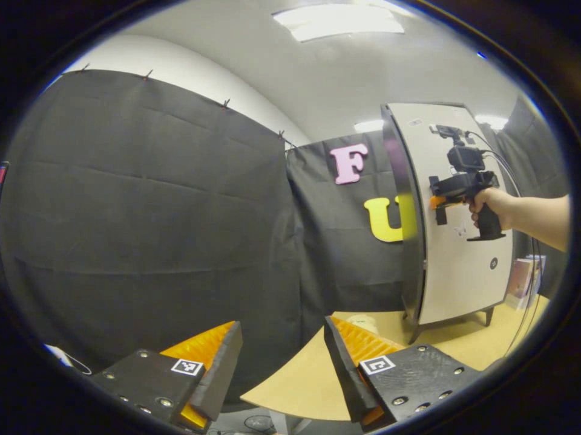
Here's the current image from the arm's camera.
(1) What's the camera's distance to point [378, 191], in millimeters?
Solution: 1219
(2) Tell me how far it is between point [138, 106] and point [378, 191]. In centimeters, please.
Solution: 147.9
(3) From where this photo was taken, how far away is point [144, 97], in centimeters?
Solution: 51.0
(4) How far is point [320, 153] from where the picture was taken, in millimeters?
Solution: 1494
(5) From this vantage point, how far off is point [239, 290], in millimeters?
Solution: 859
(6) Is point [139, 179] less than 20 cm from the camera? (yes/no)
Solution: no
